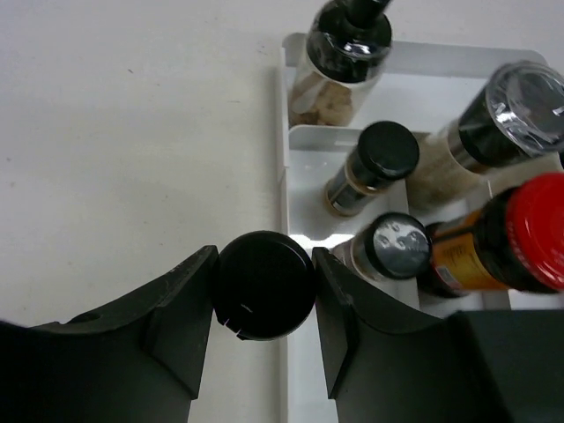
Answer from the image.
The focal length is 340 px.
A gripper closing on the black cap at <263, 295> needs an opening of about 3.7 centimeters.
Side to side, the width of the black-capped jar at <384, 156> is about 3.5 centimeters.
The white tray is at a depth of 36.5 centimeters.
